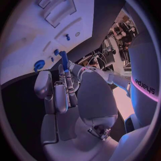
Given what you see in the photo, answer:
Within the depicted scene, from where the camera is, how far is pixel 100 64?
1357 mm

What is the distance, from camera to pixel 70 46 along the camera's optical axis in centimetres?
23.1

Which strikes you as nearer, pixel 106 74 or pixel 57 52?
pixel 57 52

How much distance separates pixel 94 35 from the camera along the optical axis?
0.777 feet

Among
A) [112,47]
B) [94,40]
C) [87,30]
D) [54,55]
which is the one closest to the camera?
[87,30]

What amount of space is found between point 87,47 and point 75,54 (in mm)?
122

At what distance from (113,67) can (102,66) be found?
65.30 inches

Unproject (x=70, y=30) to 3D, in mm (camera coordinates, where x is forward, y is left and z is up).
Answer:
(128, 33, 149)

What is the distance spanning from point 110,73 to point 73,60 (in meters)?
0.432

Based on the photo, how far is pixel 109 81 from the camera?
1.317 ft

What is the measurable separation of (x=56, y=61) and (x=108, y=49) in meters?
1.583

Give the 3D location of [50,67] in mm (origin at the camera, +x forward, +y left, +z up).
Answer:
(332, 248, 86)

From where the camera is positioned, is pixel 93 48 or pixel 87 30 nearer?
pixel 87 30

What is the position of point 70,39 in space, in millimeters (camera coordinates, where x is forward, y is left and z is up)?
(178, 44, 153)

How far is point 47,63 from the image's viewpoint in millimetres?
242

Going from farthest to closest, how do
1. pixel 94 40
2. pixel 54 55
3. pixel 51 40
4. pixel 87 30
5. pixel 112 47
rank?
pixel 112 47
pixel 94 40
pixel 54 55
pixel 87 30
pixel 51 40

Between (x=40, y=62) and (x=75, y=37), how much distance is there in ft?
0.666

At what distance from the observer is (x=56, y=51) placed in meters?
0.181

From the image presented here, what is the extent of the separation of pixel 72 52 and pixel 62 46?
14.3 cm

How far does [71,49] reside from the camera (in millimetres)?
273

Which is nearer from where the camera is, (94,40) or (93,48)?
(94,40)

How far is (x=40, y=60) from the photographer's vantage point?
0.555 feet

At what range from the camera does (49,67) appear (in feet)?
1.024
